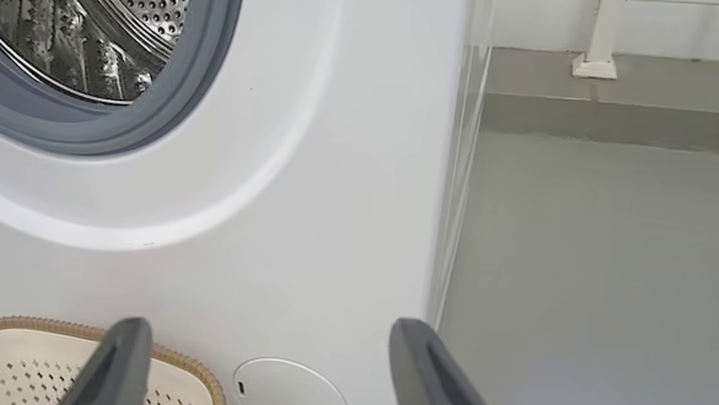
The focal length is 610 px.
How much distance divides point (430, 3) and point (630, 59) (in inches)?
40.11

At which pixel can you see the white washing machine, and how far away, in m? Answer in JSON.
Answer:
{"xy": [190, 204], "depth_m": 0.434}

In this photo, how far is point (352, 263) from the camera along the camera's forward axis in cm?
40.7

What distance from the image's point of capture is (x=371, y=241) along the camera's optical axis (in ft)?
1.289

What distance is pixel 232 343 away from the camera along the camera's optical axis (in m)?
0.480

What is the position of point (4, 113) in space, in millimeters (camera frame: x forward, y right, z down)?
(434, -271, -70)

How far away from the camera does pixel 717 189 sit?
3.155 ft

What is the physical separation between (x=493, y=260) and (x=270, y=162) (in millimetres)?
477

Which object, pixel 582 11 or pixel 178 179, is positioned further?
pixel 582 11

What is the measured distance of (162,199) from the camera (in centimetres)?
44.0

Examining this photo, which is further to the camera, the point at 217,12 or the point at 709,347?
the point at 709,347

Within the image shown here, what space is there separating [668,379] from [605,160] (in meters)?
0.460

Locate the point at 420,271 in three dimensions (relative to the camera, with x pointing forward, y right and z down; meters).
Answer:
(0.396, 0.037, 0.044)

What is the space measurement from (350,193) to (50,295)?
0.313m

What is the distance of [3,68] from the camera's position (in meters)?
0.456

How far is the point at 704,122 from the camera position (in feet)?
3.429

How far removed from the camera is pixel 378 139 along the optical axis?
0.354 meters

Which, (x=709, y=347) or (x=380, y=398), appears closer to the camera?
(x=380, y=398)
